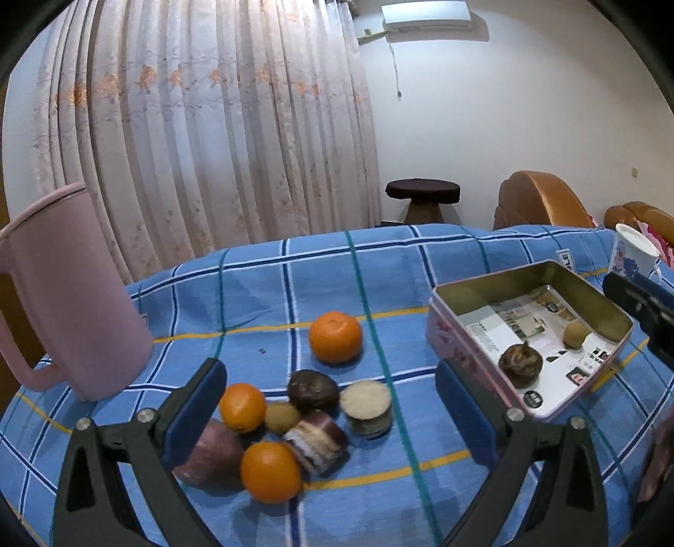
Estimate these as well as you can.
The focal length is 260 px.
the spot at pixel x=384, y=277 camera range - 27cm
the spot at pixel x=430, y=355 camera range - 21cm
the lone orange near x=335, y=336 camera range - 21cm
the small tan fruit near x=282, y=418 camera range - 15cm
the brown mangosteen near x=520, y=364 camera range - 15cm
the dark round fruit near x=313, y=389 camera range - 17cm
